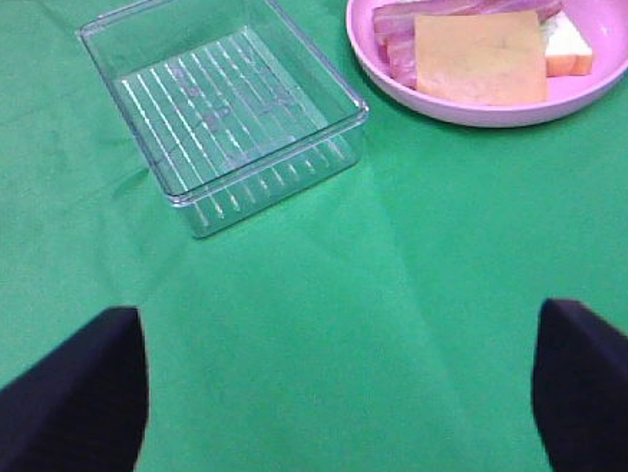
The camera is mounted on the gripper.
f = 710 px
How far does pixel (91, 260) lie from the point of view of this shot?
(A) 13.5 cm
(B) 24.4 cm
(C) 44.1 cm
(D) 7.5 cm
(C) 44.1 cm

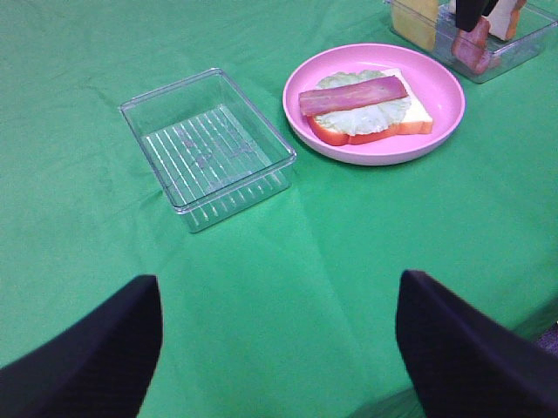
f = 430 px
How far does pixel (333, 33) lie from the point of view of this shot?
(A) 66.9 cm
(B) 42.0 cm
(A) 66.9 cm

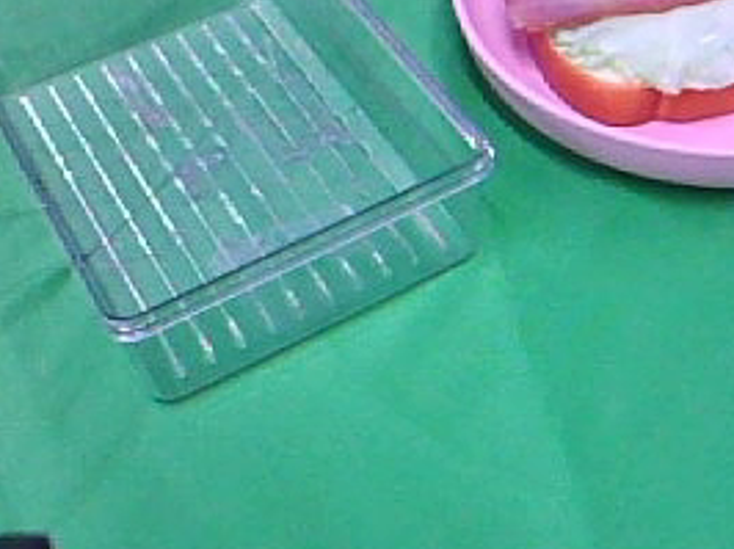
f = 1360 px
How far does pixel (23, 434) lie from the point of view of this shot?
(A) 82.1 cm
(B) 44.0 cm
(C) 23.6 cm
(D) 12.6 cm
(B) 44.0 cm

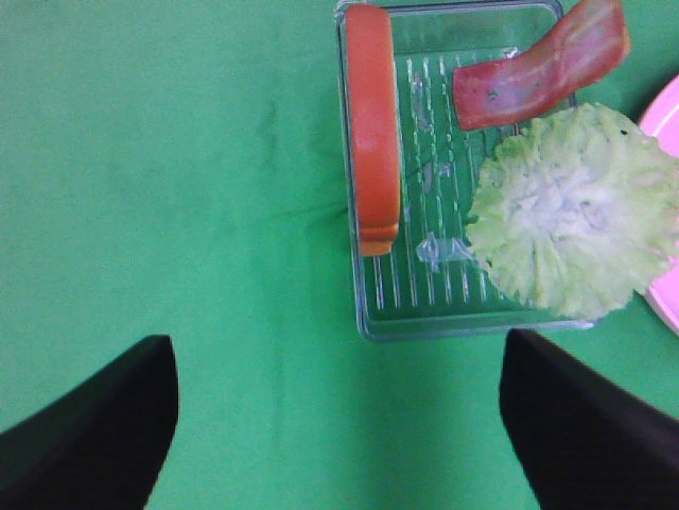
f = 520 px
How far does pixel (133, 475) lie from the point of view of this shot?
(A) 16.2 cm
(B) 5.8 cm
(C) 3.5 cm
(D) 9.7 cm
(D) 9.7 cm

